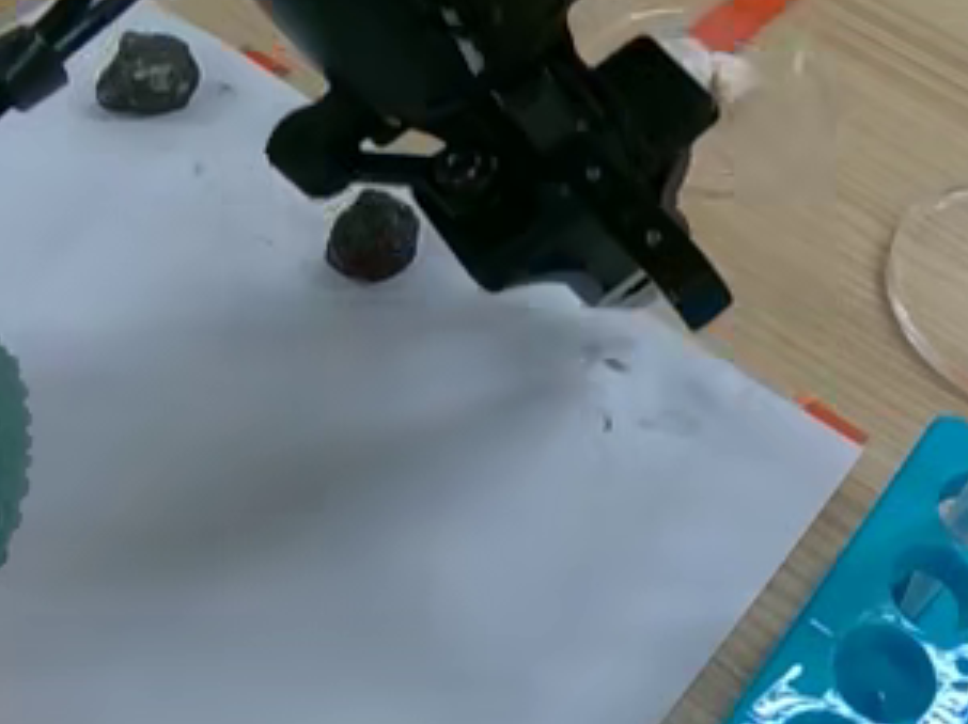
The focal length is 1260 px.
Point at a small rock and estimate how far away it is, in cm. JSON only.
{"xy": [152, 78], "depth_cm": 37.6}
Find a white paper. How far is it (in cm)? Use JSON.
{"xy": [370, 568], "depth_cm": 30.7}
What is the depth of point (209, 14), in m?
0.42
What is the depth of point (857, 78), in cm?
45.1
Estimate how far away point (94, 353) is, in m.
0.33
